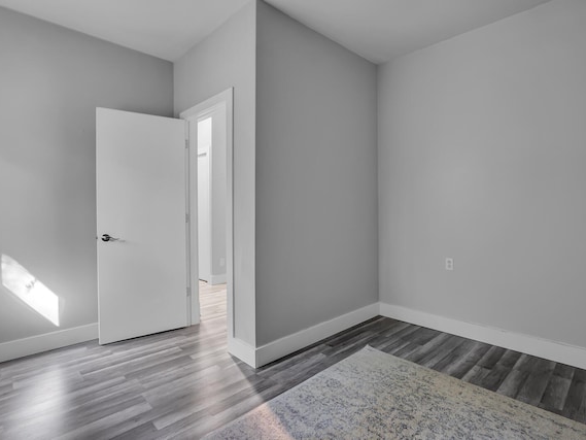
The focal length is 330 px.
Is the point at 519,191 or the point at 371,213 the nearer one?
the point at 519,191

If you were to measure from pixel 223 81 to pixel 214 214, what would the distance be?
2.79 metres

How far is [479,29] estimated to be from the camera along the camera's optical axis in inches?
118

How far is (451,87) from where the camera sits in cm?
320

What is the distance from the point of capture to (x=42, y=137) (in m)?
2.84

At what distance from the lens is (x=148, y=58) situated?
344 cm

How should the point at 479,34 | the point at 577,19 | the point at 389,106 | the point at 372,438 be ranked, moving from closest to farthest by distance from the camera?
the point at 372,438 < the point at 577,19 < the point at 479,34 < the point at 389,106

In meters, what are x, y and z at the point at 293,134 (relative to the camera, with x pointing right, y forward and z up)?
(0.00, 2.85, 0.74)

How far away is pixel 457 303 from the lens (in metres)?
3.20

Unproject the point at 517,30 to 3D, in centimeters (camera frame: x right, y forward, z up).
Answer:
(188, 279, 159)

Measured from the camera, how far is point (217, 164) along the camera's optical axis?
17.7 feet

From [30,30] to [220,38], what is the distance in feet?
5.21

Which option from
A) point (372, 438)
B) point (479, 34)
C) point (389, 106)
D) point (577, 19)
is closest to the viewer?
point (372, 438)

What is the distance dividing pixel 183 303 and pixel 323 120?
2.31 metres

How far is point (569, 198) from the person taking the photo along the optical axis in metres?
2.58

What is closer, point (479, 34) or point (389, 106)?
point (479, 34)

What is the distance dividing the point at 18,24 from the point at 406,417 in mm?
4094

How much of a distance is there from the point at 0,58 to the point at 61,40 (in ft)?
1.62

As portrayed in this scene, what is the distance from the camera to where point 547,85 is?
267 cm

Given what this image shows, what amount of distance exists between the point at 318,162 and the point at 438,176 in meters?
1.23

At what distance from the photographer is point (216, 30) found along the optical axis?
2.96 meters

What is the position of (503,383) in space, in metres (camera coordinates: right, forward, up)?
(1.45, 2.30, -1.13)
